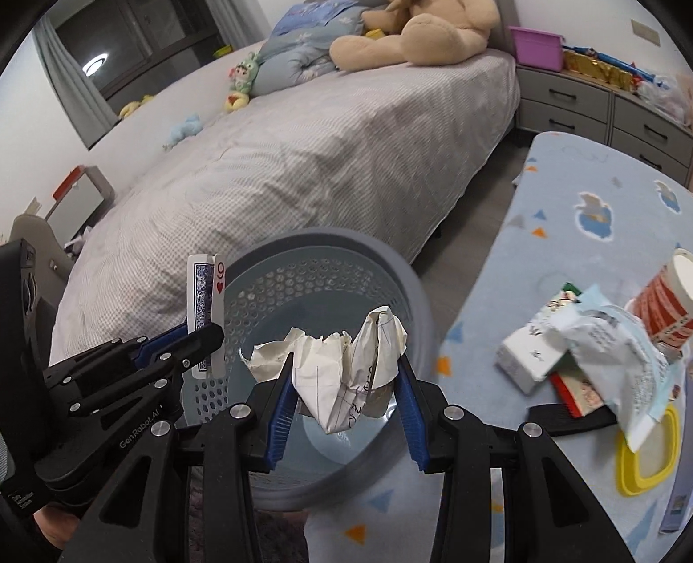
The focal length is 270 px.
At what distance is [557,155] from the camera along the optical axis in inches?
11.27

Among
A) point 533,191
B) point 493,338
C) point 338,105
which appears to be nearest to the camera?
point 493,338

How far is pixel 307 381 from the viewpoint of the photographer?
0.099 meters

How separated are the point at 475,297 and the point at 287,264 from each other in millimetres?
206

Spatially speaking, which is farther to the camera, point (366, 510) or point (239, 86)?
point (239, 86)

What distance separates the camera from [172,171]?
26.21 inches

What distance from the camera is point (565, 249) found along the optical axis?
0.650ft

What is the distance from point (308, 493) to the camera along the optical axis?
0.416ft

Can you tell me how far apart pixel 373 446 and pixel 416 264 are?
711 mm

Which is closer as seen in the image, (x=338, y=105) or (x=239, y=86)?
(x=338, y=105)

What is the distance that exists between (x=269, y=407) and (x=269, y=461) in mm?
21

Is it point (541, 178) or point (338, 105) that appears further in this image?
point (338, 105)

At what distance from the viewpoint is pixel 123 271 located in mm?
318

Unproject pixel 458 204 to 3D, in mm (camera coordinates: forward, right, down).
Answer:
(906, 403, -283)

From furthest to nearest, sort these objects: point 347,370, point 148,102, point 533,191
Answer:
point 148,102
point 533,191
point 347,370

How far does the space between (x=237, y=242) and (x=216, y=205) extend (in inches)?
2.57

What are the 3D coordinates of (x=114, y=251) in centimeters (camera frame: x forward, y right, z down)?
(39.4, -45.8, -6.5)

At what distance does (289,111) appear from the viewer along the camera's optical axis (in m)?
0.567

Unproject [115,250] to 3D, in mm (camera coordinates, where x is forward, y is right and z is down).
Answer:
(393, -453, -66)

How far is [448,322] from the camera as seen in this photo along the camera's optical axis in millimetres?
657

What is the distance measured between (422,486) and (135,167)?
1835mm

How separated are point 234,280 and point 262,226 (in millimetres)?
104

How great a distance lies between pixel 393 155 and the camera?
1.617 feet
